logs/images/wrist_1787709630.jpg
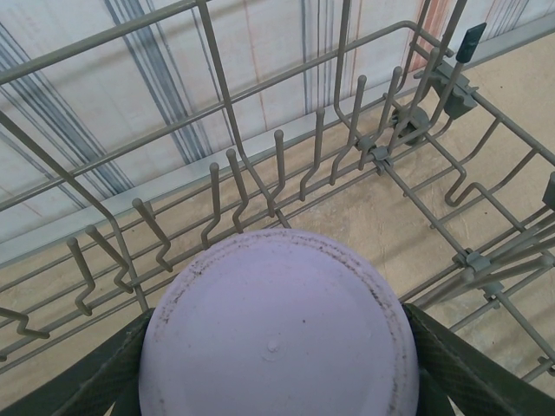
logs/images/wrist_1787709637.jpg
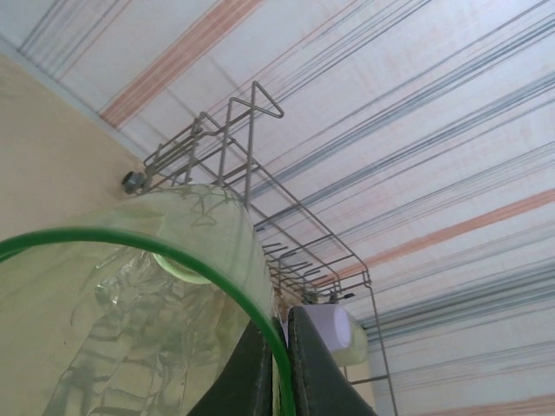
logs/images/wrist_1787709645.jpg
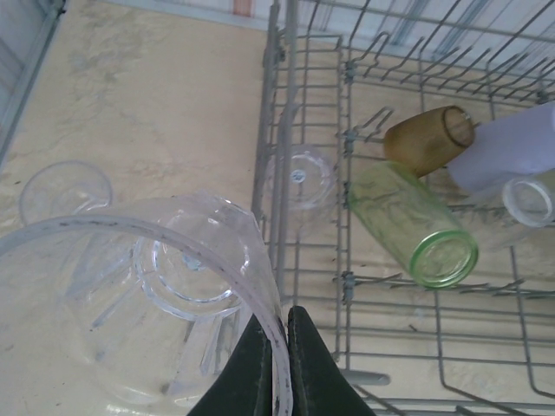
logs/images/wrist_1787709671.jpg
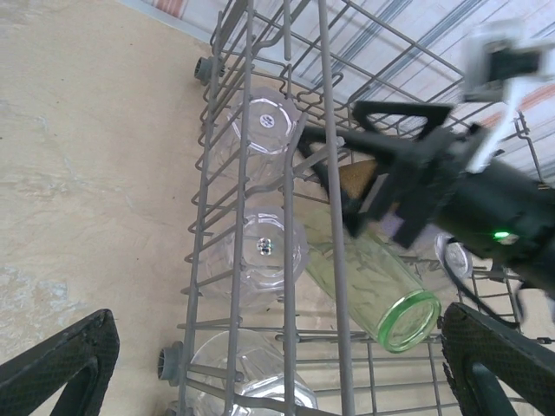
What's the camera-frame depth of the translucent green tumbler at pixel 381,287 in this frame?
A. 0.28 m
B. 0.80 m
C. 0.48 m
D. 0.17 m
A
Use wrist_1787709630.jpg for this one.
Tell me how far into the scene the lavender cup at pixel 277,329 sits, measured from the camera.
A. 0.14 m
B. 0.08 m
B
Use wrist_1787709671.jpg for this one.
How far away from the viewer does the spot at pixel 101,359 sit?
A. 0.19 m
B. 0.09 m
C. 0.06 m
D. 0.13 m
B
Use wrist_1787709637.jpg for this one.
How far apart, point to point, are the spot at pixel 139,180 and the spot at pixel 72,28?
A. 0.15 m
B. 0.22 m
B
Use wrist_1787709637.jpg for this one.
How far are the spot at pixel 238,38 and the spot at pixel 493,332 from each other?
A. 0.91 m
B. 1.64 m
A
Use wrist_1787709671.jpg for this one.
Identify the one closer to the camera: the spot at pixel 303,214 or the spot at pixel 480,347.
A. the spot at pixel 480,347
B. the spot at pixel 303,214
A
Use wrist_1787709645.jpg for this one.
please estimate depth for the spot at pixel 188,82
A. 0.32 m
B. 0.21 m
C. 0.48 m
C
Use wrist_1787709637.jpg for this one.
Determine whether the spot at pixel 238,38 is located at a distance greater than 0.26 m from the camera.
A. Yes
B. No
A
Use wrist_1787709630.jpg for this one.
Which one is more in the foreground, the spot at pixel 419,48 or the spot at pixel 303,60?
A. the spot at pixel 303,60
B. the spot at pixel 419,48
B
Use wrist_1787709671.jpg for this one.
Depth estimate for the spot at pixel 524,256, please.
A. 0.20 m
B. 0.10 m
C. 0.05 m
A
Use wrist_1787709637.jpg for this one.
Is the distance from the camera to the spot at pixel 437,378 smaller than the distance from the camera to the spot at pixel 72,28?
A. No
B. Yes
A
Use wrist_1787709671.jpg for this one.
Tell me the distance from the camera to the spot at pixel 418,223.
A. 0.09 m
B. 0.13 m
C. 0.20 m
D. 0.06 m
C
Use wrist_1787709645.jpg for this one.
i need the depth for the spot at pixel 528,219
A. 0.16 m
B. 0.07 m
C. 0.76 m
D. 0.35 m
D
